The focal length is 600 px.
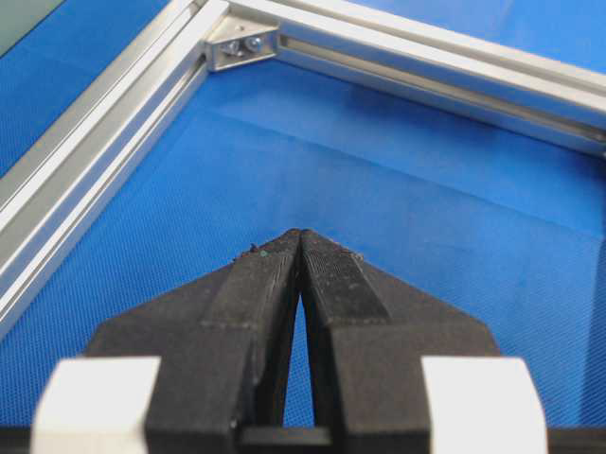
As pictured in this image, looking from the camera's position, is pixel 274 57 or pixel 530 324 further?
pixel 274 57

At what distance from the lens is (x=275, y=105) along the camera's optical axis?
1.037 ft

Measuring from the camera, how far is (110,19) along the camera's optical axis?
1.160 ft

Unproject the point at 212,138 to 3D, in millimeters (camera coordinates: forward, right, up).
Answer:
(299, -40, 42)

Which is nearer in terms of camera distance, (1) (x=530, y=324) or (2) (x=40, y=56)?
(1) (x=530, y=324)

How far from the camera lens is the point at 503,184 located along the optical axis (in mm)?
291

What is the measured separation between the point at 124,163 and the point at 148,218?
28 millimetres

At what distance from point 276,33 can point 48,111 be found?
123 millimetres

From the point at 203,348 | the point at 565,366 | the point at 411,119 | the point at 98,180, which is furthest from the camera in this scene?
the point at 411,119

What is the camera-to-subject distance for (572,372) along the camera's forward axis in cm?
23.4

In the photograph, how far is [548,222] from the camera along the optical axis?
0.278 m

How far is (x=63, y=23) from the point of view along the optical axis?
349 mm

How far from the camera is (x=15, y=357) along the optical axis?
22.5cm

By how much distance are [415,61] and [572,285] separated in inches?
5.06

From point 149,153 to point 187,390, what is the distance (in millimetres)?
240

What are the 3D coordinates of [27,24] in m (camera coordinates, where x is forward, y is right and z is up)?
(0.343, -0.151, 0.114)

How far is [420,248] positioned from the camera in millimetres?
266

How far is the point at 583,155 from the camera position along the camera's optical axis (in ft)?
1.000

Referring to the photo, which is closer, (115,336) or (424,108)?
(115,336)

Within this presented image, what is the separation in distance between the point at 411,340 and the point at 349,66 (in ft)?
0.869

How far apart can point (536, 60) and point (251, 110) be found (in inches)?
5.66

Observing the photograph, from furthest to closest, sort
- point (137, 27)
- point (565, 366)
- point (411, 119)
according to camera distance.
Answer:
point (137, 27)
point (411, 119)
point (565, 366)

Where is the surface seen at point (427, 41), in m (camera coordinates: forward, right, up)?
(0.305, 0.068, 0.092)
